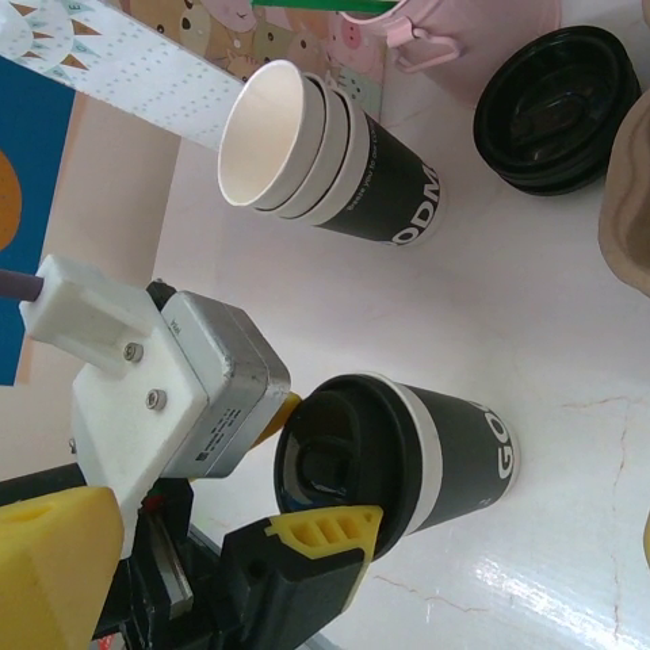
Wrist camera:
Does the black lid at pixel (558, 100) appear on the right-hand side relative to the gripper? Yes
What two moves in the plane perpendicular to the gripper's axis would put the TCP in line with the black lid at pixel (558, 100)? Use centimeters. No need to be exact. You'd move 10 centimeters right and 5 centimeters up.
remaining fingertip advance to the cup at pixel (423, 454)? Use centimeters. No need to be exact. About 12 centimeters along the axis.
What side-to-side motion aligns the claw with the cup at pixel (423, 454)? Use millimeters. It's 18 millimeters right.
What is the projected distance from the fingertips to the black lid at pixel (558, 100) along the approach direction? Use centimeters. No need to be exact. Around 27 centimeters forward.
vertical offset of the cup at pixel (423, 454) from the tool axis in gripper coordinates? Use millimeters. It's 84 millimeters down.
